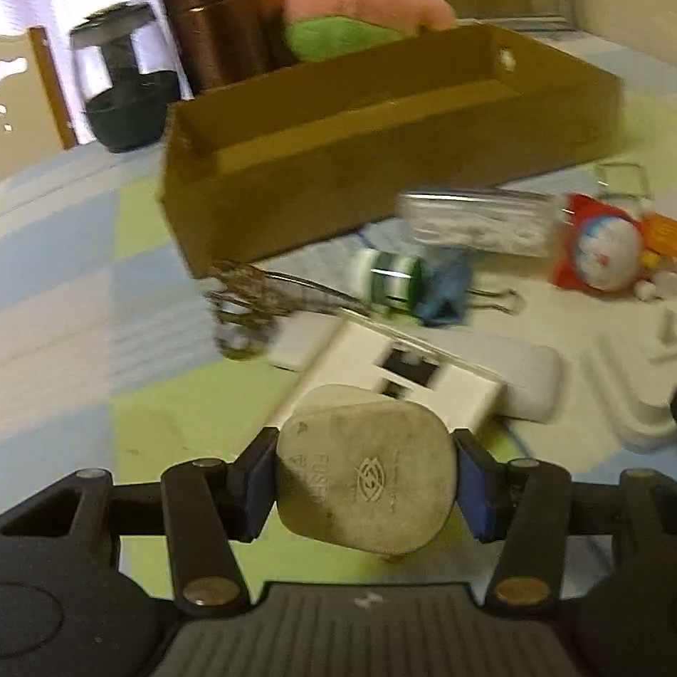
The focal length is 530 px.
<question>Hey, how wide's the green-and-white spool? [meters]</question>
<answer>about 0.04m</answer>
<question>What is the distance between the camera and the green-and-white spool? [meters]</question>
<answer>about 0.28m</answer>
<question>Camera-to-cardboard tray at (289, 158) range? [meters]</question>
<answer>about 0.31m</answer>
